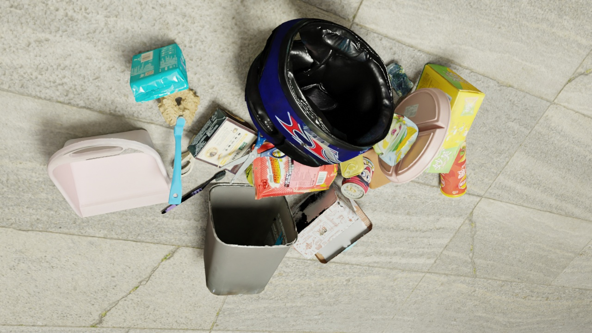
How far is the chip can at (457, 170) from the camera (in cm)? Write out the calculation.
Edges: (462, 143), (463, 194)
Real size parallel to the image plane ≈ 13.9 cm
Size in pixels = √((463 − 462)² + (194 − 143)²) = 51 px
Focal length ≈ 420 px
Depth = focal length × real size ÷ size in pixels = 420 × 13.9 ÷ 51 = 114.5 cm
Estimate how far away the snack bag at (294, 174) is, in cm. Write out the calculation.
Edges: (252, 179), (338, 168)
Real size parallel to the image plane ≈ 20.2 cm
Size in pixels = √((338 − 252)² + (179 − 168)²) = 87 px
Depth = focal length × real size ÷ size in pixels = 420 × 20.2 ÷ 87 = 97.5 cm
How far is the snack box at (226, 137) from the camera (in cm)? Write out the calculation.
Edges: (242, 119), (206, 163)
Real size parallel to the image plane ≈ 12.3 cm
Size in pixels = √((242 − 206)² + (163 − 119)²) = 57 px
Depth = focal length × real size ÷ size in pixels = 420 × 12.3 ÷ 57 = 90.6 cm
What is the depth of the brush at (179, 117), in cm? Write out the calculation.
Edges: (189, 88), (168, 203)
Real size parallel to the image plane ≈ 23.6 cm
Size in pixels = √((189 − 168)² + (203 − 88)²) = 117 px
Depth = focal length × real size ÷ size in pixels = 420 × 23.6 ÷ 117 = 84.7 cm
